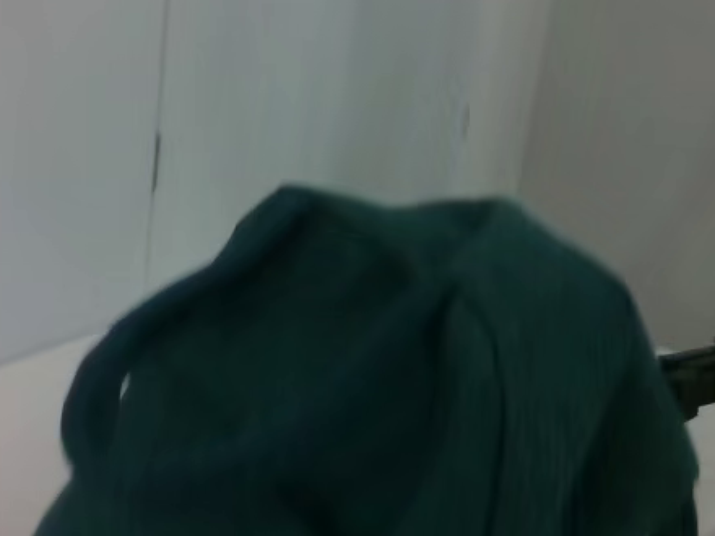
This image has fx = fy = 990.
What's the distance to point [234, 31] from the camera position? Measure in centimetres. 75.2
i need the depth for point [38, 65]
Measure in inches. 22.9
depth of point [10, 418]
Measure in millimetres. 549
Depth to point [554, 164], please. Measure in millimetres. 1486
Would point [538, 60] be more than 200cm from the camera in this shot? No.
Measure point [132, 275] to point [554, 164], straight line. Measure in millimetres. 902
